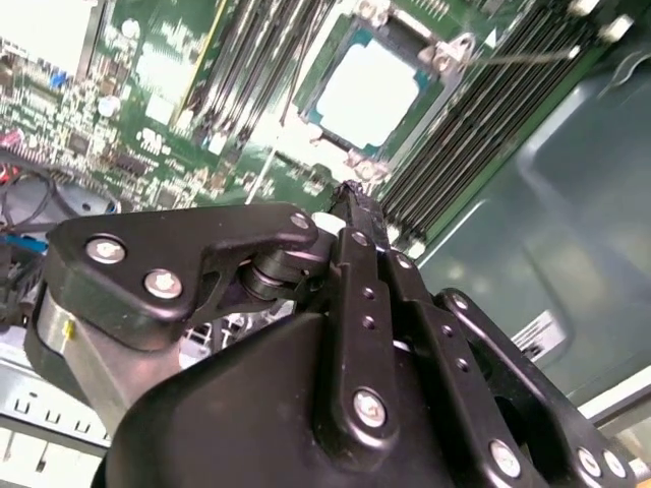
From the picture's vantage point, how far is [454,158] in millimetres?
237

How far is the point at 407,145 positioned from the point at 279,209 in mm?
139

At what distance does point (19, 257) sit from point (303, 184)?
16.7cm

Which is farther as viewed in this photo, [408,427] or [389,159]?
[389,159]

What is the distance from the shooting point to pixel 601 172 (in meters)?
0.176

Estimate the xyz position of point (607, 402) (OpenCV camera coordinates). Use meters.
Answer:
(0.087, 0.049, 0.122)

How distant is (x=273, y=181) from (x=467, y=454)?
20.6 centimetres

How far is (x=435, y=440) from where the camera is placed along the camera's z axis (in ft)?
0.246

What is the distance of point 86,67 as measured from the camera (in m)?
0.215

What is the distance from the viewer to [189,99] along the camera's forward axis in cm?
20.0

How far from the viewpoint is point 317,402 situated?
0.225ft

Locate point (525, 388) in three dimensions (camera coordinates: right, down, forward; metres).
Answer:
(0.050, 0.037, 0.100)

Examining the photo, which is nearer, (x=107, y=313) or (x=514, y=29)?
(x=107, y=313)

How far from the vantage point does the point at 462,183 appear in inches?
9.60

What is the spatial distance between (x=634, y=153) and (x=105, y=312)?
200 millimetres

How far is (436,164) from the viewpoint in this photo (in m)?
0.238

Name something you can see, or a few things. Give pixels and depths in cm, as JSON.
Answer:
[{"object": "cpu", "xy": [368, 92], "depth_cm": 21.1}]
